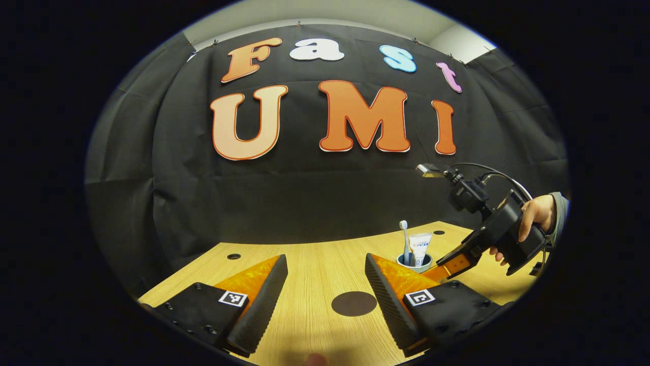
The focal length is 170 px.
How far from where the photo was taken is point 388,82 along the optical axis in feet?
1.745

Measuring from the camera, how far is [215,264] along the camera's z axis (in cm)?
42.4

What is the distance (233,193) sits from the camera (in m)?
0.562

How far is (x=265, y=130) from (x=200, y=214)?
0.502 metres

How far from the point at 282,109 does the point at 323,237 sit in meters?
0.602

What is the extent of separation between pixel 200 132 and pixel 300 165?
1.582 ft

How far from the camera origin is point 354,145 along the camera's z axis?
22.80 inches

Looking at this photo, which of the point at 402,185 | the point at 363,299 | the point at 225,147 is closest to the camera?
the point at 363,299

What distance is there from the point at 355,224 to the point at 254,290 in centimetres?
61.8

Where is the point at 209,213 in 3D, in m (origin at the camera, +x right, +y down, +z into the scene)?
(-0.501, 0.138, 0.558)

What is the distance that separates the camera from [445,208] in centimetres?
69.6

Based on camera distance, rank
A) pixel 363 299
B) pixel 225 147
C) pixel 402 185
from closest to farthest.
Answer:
pixel 363 299, pixel 225 147, pixel 402 185

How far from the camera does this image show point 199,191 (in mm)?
536

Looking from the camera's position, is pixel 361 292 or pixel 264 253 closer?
pixel 361 292

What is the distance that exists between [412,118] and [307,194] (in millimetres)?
586

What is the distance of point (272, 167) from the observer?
0.558 meters

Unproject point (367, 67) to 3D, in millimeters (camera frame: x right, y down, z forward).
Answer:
(195, -602, 514)

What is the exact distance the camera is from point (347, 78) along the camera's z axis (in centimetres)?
51.8

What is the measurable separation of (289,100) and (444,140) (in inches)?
29.25

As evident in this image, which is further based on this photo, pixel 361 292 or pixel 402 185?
pixel 402 185

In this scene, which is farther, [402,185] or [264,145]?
[402,185]

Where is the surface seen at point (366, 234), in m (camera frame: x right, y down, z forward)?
(0.190, 0.248, 0.672)

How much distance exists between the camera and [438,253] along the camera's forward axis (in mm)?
440
